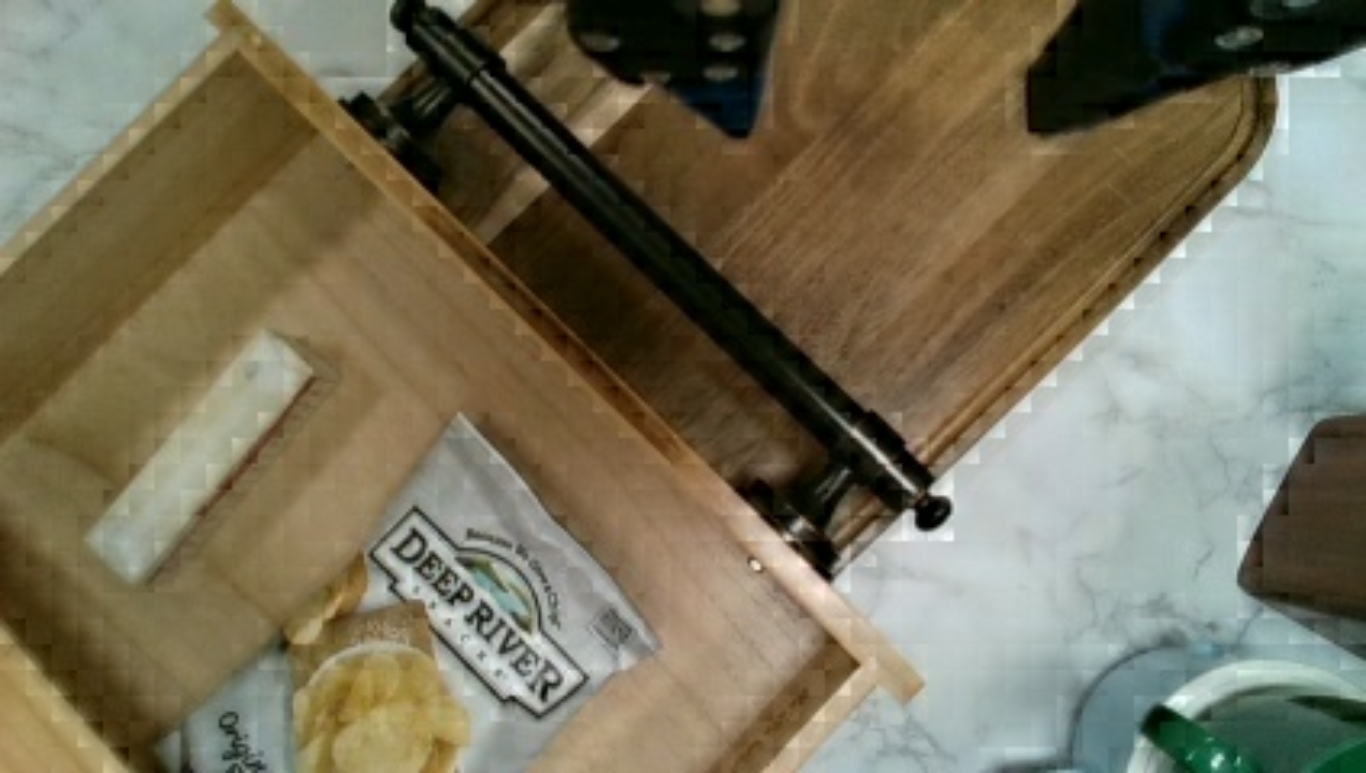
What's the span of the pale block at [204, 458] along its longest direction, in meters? Estimated 0.116 meters.
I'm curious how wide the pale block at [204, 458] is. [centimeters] Probably around 2.9 centimeters.
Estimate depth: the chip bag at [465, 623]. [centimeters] 40.0 centimeters, roughly.
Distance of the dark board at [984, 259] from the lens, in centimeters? I'd say 45.6 centimeters.
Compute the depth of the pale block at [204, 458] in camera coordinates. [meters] Looks like 0.416 meters.
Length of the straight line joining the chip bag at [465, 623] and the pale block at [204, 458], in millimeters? Straight line: 131 millimeters.
